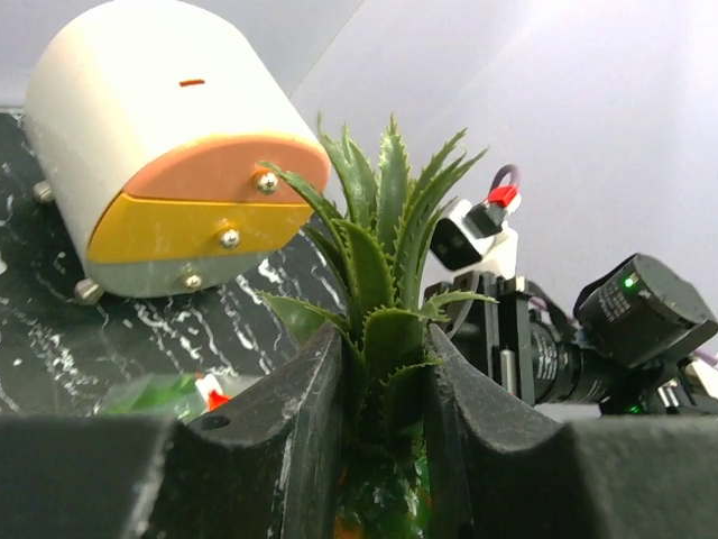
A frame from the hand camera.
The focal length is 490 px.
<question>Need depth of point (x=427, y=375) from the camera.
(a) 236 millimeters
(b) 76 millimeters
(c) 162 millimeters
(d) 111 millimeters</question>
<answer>(d)</answer>
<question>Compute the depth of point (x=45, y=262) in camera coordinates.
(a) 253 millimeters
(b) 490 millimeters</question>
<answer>(b)</answer>
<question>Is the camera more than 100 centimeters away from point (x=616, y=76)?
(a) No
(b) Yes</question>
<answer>(a)</answer>
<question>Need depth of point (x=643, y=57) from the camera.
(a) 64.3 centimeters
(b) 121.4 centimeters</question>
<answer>(a)</answer>
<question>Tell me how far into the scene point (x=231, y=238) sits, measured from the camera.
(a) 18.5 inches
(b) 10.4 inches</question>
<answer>(a)</answer>
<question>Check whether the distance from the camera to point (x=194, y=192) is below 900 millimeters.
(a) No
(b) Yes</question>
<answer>(b)</answer>
